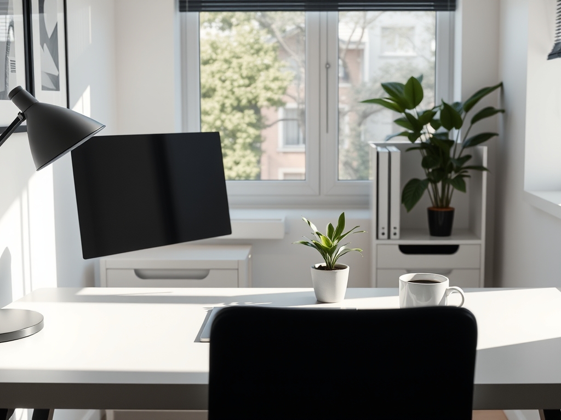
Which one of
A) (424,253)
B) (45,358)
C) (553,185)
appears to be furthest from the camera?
(424,253)

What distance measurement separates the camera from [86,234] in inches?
65.1

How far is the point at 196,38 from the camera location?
3.33m

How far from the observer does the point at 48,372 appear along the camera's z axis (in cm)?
126

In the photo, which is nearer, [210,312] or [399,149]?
[210,312]

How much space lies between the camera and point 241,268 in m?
2.70

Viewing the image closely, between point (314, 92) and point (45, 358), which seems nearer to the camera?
point (45, 358)

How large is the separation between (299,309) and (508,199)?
2.19 meters

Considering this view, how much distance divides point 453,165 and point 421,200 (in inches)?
15.0

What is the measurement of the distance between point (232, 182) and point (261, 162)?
0.19 metres

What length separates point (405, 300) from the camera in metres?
1.56

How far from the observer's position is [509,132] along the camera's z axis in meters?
2.81

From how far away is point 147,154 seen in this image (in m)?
1.74

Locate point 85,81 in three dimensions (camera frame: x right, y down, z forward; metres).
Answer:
(-0.80, -0.53, 2.69)

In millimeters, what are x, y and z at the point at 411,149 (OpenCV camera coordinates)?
(596, -278, 2903)

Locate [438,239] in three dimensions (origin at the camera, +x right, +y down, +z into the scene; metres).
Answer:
(0.71, 0.13, 2.85)

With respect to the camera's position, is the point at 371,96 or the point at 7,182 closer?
the point at 7,182

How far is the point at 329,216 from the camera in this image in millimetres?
3136

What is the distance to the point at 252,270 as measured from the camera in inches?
124

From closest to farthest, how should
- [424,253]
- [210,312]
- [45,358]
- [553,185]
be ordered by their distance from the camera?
1. [45,358]
2. [210,312]
3. [553,185]
4. [424,253]

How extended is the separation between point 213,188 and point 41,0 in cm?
97

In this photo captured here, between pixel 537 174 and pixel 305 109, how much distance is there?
1281 mm

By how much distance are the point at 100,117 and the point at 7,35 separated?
939 millimetres
